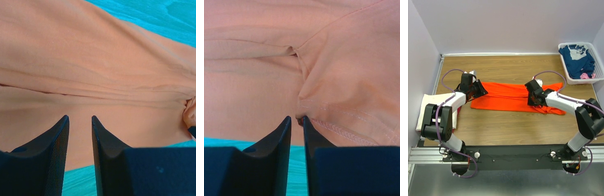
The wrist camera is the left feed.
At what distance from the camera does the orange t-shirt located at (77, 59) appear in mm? 199
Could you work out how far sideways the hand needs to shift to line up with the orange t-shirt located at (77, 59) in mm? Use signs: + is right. -4
